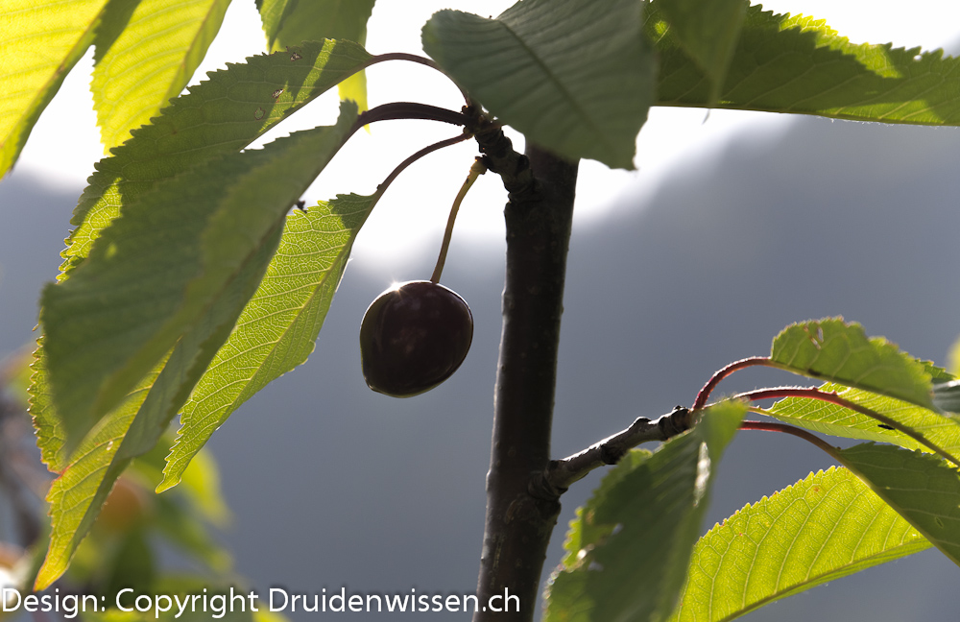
1. Depth of the small side branch at (611, 450) from the viewer? Report lengths in centimetres.
19.1 centimetres
2. Which is nearer to us in this shot, the point at (268, 92) or the cherry stem at (453, 217)?
The point at (268, 92)
3. From the camera, how far is the point at (297, 274)? Report lengths in centimetres.
19.5 centimetres
4. I need to know: is the point at (260, 197) nearer the camera than the point at (564, 173) is?
Yes
5. Length of the straight line joining the small side branch at (611, 450) and the cherry stem at (453, 217)? Report lengths in centimetres.
6.6 centimetres
6. Q: distance between the point at (268, 92) and the point at (297, 274)? Report lengths in centimetres.
3.5 centimetres
7. I want to know how far the point at (260, 197) is from the point at (564, 173). Report lengths in centimetres.
8.6 centimetres
